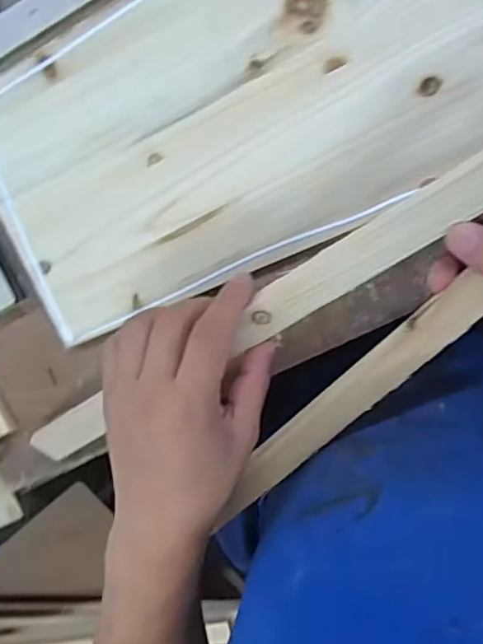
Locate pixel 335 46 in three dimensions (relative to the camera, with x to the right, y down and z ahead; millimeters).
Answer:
(66, -190, 392)

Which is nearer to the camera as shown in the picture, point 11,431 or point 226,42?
point 226,42

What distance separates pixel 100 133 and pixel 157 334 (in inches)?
7.07

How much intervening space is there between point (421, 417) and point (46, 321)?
0.947 ft

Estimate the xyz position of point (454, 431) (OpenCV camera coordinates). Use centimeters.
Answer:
(13.6, 6.9, 35.6)

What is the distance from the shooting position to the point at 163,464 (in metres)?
0.328

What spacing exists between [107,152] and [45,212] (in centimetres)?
6.4

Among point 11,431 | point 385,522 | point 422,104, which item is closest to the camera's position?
point 385,522

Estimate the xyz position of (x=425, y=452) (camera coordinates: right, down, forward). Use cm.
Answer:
(11.2, 7.9, 34.1)

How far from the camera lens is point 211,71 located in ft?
1.351

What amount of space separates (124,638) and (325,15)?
41.6cm

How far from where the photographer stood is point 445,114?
38.3 centimetres

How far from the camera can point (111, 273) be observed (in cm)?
44.2

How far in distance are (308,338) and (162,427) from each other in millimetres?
147

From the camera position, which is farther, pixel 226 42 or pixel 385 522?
pixel 226 42

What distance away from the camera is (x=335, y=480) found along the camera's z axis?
13.76 inches

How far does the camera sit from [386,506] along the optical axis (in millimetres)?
305

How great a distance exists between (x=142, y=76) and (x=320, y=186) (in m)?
0.150

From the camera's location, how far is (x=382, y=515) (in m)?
0.301

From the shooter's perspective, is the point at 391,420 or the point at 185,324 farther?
the point at 391,420

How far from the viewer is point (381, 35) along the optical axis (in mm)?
387

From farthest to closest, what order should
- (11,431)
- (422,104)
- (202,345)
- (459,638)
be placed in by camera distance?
(11,431) > (422,104) > (202,345) > (459,638)

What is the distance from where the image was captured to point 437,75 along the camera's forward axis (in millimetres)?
381
